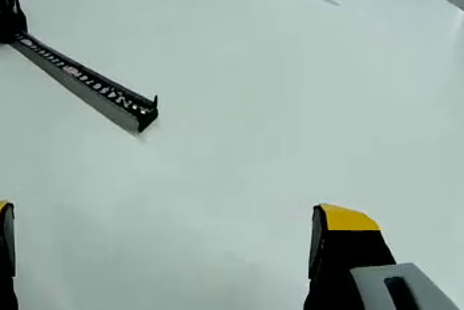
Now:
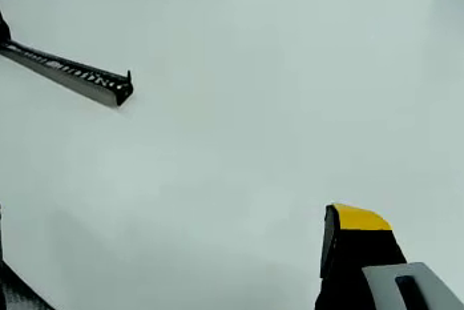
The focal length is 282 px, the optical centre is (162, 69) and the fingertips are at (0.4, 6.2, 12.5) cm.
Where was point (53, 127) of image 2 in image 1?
[65, 145]
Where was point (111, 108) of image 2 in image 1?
[131, 134]
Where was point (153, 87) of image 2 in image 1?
[178, 112]
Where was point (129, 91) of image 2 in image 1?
[153, 116]
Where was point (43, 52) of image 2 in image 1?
[61, 54]
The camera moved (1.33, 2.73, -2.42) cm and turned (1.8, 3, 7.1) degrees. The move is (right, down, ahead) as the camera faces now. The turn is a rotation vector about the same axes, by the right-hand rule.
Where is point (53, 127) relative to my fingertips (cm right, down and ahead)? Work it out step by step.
Same point in image 1: (65, 145)
Lens distortion: small
Without the rotation = (65, 145) rotated by (-1.8, -3, -7.1) degrees = (58, 169)
Disparity in y = 169 − 127 = 42 px
Pixels from centre = 169 − 69 = 100 px
Depth = (focal length × move down − pixels from centre × move ahead) / disparity = (282 × 2.73 − 100 × (-2.42)) / 42 = (769.86 − (-242)) / 42 = 1011.86 / 42 = 24.1 cm
Right of the camera ≈ -9.8 cm
Down from the camera ≈ 5.2 cm
Offset = (right, down, depth) − fingertips = (-9.8, 5.2, 24.1) − (0.4, 6.2, 12.5) = (-10.2, -1.0, 11.6) cm
Between the fingers? no
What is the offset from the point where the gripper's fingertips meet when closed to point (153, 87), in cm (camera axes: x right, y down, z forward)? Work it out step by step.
Same point in image 1: (178, 112)
Lens distortion: small
Without the rotation = (178, 112) rotated by (-1.8, -3, -7.1) degrees = (169, 120)
Disparity in y = 120 − 87 = 33 px
Pixels from centre = 120 − 69 = 51 px
Depth = (focal length × move down − pixels from centre × move ahead) / disparity = (282 × 2.73 − 51 × (-2.42)) / 33 = (769.86 − (-123.42)) / 33 = 893.28 / 33 = 27.1 cm
Right of the camera = (x − centre x) × depth / focal length = (153 − 162) × 27.1 / 282 = -0.9 cm
Down from the camera = (y − centre y) × depth / focal length = (87 − 69) × 27.1 / 282 = 1.7 cm
Offset = (right, down, depth) − fingertips = (-0.9, 1.7, 27.1) − (0.4, 6.2, 12.5) = (-1.3, -4.5, 14.6) cm
Between the fingers? no
